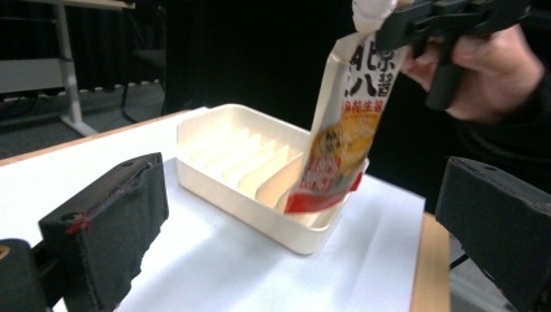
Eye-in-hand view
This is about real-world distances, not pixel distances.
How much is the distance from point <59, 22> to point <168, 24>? 0.534 m
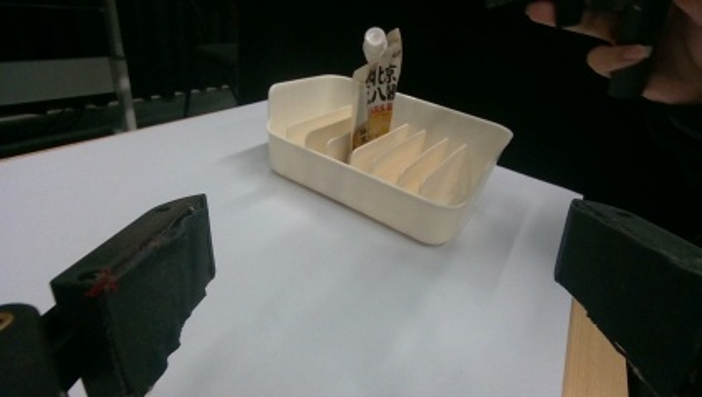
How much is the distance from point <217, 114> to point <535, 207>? 0.451 m
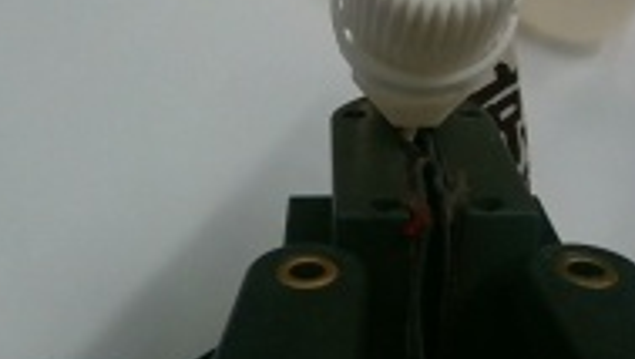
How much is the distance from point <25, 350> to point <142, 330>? 0.034 m
